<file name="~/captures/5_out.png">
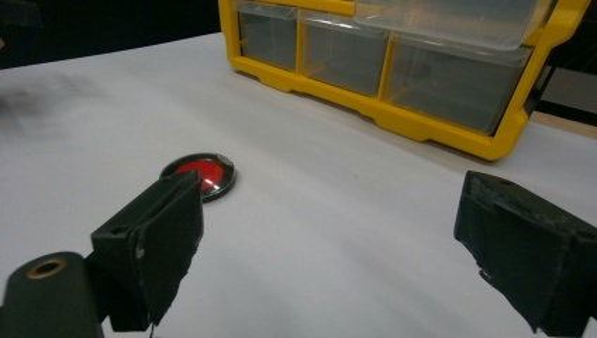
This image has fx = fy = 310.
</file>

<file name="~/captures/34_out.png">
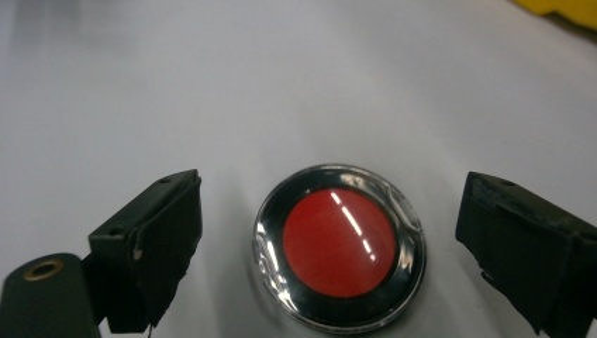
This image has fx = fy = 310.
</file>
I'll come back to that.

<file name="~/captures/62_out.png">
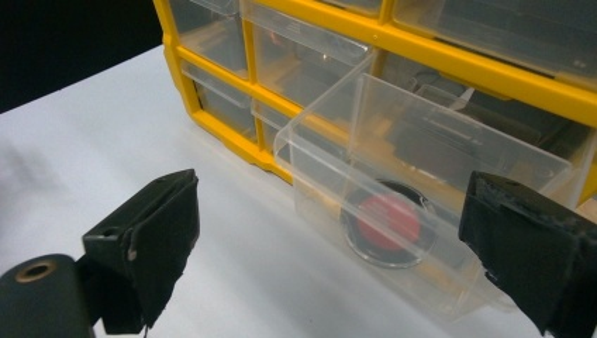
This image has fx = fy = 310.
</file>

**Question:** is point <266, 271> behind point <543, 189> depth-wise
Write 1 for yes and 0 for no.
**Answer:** 1

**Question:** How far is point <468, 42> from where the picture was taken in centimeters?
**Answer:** The camera is 15.8 centimeters from point <468, 42>.

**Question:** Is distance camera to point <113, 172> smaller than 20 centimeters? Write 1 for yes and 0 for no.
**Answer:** 0

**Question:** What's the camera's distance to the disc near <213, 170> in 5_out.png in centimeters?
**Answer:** It's about 25.8 centimeters away.

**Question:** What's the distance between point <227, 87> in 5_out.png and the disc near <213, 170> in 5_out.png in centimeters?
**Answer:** Estimated: 20.8 centimeters.

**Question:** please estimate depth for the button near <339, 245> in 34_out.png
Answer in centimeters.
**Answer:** Depth: 10.8 centimeters.

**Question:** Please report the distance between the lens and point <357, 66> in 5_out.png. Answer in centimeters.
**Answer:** It's about 34.4 centimeters away.

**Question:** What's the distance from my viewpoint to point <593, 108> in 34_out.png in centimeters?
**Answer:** The depth is 15.4 centimeters.

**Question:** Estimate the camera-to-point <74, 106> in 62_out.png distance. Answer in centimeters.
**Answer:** Estimated at 46.7 centimeters.

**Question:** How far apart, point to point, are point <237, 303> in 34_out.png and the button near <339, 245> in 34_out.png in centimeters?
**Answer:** Approximately 4.1 centimeters.

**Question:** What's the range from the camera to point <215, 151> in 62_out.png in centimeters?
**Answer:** It's 40.8 centimeters away.

